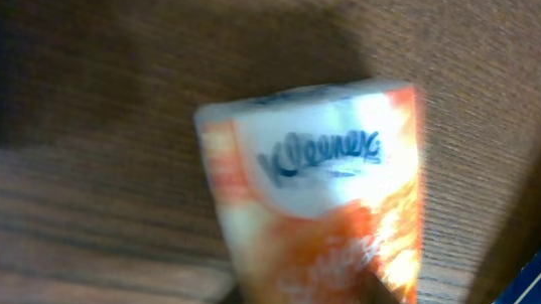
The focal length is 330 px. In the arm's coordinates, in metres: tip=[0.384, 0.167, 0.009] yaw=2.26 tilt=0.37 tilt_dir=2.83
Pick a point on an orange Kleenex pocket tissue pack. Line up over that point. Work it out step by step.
Orange Kleenex pocket tissue pack: pixel (318, 219)
Where the gripper would land: (308, 287)
Gap right in the picture ≈ -0.001 m
Gap up in the picture ≈ 0.027 m
Picture right, in the arm's axes = (cos(yaw), sin(yaw)) = (cos(2.26), sin(2.26)) = (-0.636, 0.772)
Picture up, in the arm's axes = (-sin(yaw), cos(yaw)) = (-0.772, -0.636)
Move = gap right × picture right + gap up × picture up = -0.001 × (-0.636, 0.772) + 0.027 × (-0.772, -0.636) = (-0.020, -0.018) m
New position = tip + move = (0.384, 0.167) + (-0.020, -0.018) = (0.364, 0.149) m
Distance to move = √((-0.020)² + (-0.018)²) = 0.027 m
Already lined up (within 0.02 m)? 0.027 ≥ 0.02, so no
